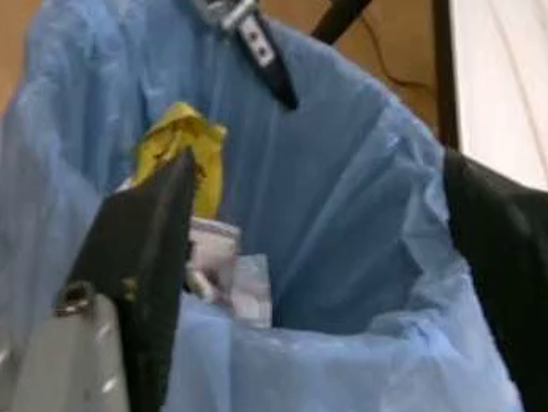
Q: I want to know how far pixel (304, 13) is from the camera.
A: Close to 1602 mm.
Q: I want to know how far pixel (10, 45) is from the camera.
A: Close to 1174 mm.
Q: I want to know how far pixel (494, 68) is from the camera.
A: Close to 499 mm.
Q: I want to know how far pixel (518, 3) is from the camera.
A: Close to 565 mm.
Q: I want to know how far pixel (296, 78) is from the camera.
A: Close to 420 mm.
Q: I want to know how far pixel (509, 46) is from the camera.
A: Close to 524 mm.
